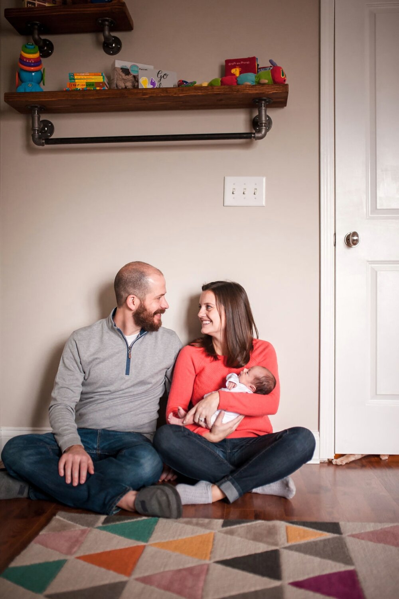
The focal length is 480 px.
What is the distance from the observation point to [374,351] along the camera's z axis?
77.7 inches

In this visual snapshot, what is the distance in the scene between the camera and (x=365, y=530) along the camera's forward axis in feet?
4.30

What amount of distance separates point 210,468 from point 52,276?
1.05 m

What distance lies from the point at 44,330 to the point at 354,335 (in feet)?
4.27

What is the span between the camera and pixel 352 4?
1.96 meters

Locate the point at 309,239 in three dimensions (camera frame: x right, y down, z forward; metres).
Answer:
(0.45, -0.25, 1.97)

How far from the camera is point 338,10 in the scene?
1956 millimetres

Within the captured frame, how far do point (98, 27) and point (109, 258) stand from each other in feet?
3.12

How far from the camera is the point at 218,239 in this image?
2.00 metres

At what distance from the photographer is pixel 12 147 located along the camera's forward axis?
2.07 meters

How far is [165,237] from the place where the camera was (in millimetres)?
2018

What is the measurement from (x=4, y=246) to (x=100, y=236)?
425mm

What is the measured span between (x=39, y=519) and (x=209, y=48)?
186 centimetres

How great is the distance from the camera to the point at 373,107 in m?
1.97

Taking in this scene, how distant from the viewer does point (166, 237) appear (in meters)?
2.02

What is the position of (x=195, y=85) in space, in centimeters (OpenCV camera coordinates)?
(-2, -82, 184)

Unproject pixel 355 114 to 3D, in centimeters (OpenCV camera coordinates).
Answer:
(64, -75, 196)

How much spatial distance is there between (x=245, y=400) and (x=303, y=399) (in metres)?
0.42
